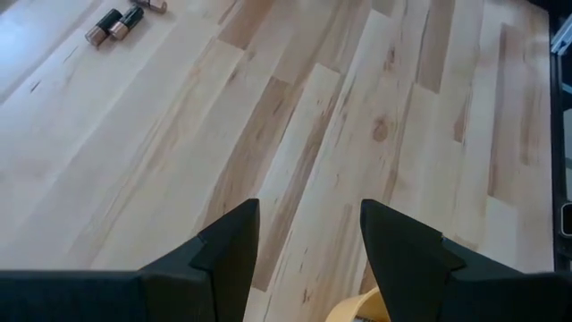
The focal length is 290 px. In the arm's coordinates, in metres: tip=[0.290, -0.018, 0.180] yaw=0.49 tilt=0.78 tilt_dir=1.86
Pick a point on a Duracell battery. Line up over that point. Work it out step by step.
Duracell battery: at (98, 32)
Spot straight below the gripper: (262, 260)
Gap right in the image ≈ -0.196 m
Gap up in the image ≈ 0.237 m
Image right, in the arm's axes = (cos(yaw), sin(yaw)) = (cos(0.49), sin(0.49)) = (0.882, 0.471)
Image up, in the arm's axes = (-sin(yaw), cos(yaw)) = (-0.471, 0.882)
Move = gap right × image right + gap up × image up = -0.196 × (0.882, 0.471) + 0.237 × (-0.471, 0.882) = (-0.284, 0.117) m
New position = tip + move = (0.290, -0.018) + (-0.284, 0.117) = (0.006, 0.099) m
Length of the move = √((-0.284)² + 0.117²) = 0.307 m
Lined up already (within 0.02 m)? 0.307 ≥ 0.02, so no
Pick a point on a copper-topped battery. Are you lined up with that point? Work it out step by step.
Copper-topped battery: at (131, 18)
Spot straight below the gripper: (262, 260)
Gap right in the image ≈ -0.166 m
Gap up in the image ≈ 0.265 m
Image right, in the arm's axes = (cos(yaw), sin(yaw)) = (cos(0.49), sin(0.49)) = (0.882, 0.471)
Image up, in the arm's axes = (-sin(yaw), cos(yaw)) = (-0.471, 0.882)
Move = gap right × image right + gap up × image up = -0.166 × (0.882, 0.471) + 0.265 × (-0.471, 0.882) = (-0.271, 0.156) m
New position = tip + move = (0.290, -0.018) + (-0.271, 0.156) = (0.019, 0.138) m
Length of the move = √((-0.271)² + 0.156²) = 0.313 m
Lined up (within 0.02 m)? 0.313 ≥ 0.02, so no
